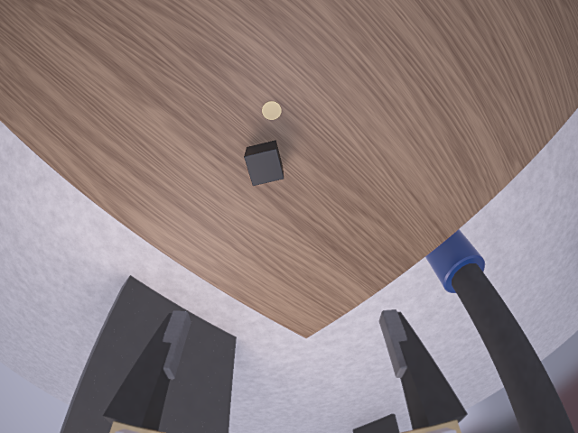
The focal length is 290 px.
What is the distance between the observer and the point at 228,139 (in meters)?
0.333

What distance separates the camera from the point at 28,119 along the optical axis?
0.286 meters

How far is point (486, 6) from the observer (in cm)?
24.6

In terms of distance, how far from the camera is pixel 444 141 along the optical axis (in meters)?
0.343

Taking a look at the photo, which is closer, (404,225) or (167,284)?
(404,225)

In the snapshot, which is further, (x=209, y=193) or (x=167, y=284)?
(x=167, y=284)

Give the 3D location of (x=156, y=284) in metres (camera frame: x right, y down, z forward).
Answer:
(-0.679, 0.352, 1.378)

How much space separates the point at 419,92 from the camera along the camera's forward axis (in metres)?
0.310

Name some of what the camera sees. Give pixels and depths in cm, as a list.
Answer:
- coin (271,110): 31.6 cm
- cube (264,162): 31.3 cm

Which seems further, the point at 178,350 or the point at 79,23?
the point at 79,23

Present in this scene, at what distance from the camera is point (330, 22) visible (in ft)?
0.878

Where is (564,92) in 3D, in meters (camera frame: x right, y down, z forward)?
(0.451, -0.201, 0.297)

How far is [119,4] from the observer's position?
0.234m

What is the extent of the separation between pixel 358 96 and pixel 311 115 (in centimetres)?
5.9

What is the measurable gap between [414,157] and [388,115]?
0.223 feet

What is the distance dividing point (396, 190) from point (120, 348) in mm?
1238

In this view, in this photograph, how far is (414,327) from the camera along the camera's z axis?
66.09 inches

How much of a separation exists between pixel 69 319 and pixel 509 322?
7.480 ft
